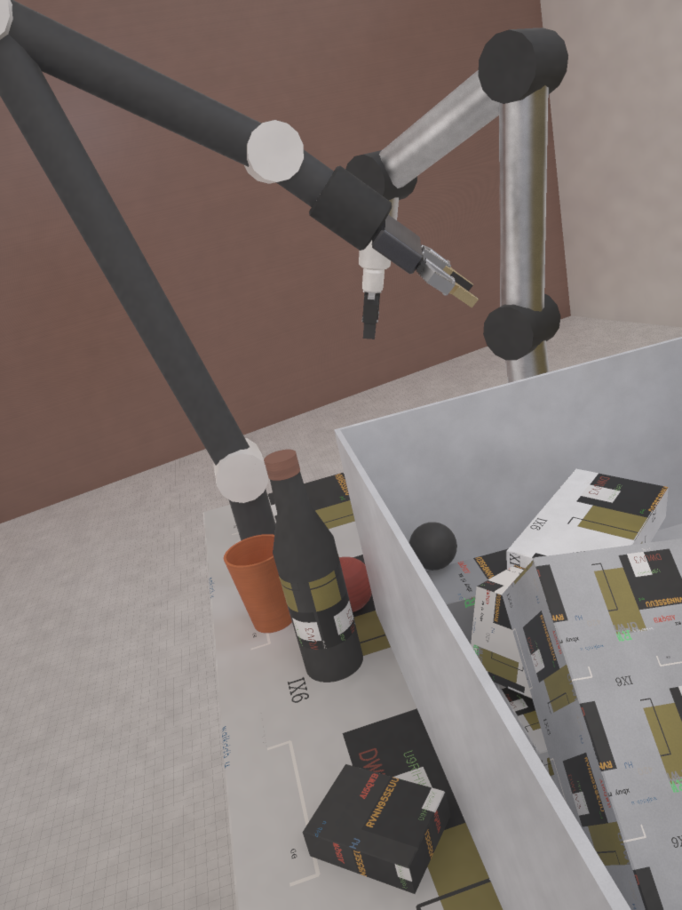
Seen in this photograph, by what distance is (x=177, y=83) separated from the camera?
2.520 feet

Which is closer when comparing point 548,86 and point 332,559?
point 332,559

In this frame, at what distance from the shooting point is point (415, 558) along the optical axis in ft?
1.518

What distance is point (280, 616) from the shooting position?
80.3 centimetres

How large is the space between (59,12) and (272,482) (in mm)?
3365

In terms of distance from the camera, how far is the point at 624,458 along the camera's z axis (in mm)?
788

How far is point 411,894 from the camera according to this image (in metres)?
0.491

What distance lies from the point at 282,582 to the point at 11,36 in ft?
1.915

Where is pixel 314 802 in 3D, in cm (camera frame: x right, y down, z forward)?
(-2.1, 27.8, 57.9)

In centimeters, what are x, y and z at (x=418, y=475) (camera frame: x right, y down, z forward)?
(8.0, 2.2, 75.0)

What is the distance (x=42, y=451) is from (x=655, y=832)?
11.819 feet

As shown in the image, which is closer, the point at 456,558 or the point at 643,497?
the point at 643,497

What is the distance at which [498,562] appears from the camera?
70.0cm

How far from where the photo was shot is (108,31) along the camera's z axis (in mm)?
3247

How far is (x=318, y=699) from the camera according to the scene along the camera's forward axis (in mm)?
691

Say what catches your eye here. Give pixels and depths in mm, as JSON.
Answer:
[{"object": "cup", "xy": [258, 582], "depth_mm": 777}, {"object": "ball", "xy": [433, 545], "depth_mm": 687}]

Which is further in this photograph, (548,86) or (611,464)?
(548,86)

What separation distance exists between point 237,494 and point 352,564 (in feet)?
0.579
